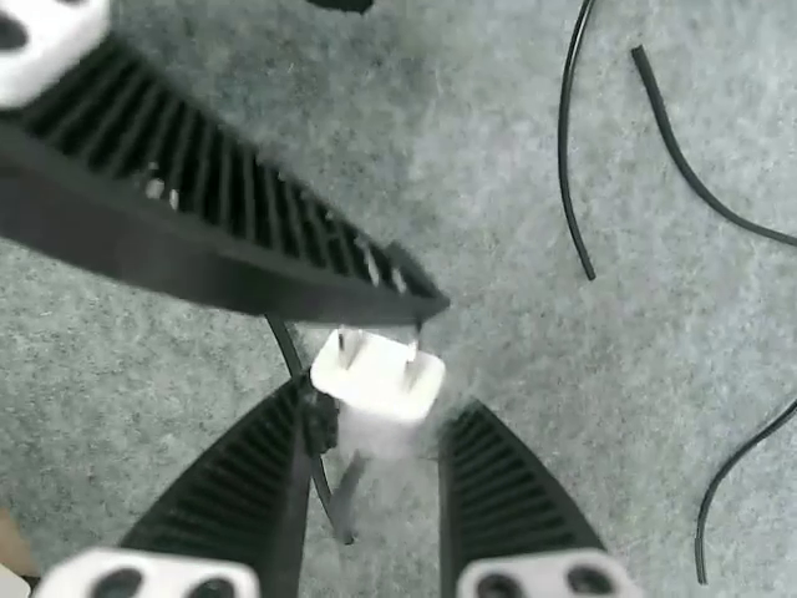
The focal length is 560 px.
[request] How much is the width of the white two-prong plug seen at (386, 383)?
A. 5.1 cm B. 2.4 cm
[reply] B. 2.4 cm
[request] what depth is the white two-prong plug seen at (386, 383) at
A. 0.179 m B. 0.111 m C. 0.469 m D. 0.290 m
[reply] B. 0.111 m
